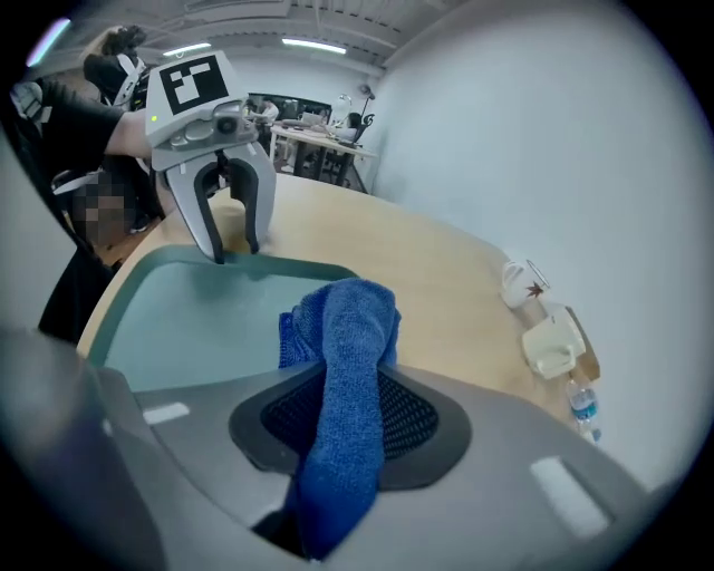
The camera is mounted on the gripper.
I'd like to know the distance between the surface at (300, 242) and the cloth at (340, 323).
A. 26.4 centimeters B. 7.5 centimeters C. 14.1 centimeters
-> C. 14.1 centimeters
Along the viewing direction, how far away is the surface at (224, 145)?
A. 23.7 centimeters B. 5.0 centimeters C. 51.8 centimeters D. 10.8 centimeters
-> D. 10.8 centimeters
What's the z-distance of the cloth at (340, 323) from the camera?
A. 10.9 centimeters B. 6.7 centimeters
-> A. 10.9 centimeters
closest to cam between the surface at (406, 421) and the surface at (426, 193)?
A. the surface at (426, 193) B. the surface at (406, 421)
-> B. the surface at (406, 421)
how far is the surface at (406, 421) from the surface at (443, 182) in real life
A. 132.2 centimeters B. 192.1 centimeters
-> A. 132.2 centimeters
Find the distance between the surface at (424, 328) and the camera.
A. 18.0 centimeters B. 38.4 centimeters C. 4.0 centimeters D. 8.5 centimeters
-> A. 18.0 centimeters
